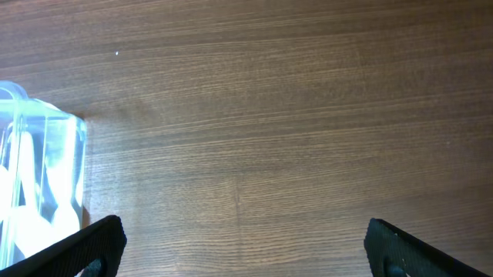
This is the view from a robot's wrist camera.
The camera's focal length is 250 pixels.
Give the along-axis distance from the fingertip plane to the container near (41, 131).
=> ~210 mm
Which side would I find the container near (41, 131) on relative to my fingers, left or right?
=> left
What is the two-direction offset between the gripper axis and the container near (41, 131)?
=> 254 mm left, 50 mm down
